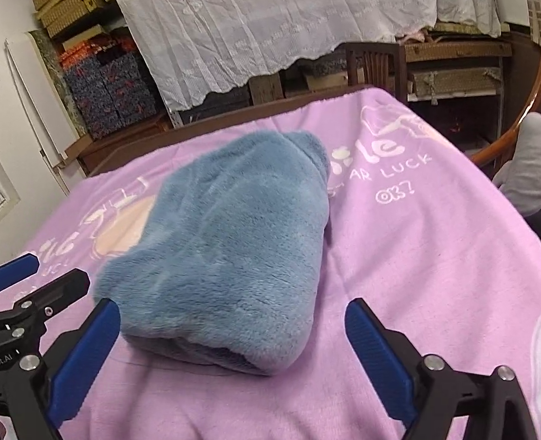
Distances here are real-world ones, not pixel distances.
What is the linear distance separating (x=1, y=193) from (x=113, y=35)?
125.0 cm

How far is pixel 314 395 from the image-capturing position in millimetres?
176

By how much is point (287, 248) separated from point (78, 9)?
70.28 inches

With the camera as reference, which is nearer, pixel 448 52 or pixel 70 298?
pixel 70 298

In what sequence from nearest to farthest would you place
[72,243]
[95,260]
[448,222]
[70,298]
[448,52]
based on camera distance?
[70,298] → [448,222] → [95,260] → [72,243] → [448,52]

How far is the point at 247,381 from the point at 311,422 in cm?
6.0

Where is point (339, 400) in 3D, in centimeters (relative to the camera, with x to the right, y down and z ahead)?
(5.1, 12.2, 16.8)

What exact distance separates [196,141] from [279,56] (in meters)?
0.749

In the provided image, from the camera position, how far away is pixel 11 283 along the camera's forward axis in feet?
0.526

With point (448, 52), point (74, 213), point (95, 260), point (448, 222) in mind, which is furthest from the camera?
point (448, 52)

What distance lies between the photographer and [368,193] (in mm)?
350

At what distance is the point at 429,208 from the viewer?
0.993 ft

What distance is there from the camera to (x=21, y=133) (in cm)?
103.4

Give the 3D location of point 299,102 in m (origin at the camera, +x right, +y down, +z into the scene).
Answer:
(0.084, -0.313, 0.732)

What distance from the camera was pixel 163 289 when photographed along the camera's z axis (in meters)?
0.176

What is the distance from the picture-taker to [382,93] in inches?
25.42

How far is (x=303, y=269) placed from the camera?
19.3 cm

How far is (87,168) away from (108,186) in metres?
1.155

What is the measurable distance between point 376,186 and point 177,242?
0.852ft

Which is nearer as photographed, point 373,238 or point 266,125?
point 373,238

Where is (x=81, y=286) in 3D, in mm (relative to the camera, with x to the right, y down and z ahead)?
(-111, 40, 144)

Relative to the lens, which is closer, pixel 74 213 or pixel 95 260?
pixel 95 260

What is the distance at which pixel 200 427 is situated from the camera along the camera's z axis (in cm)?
16.7
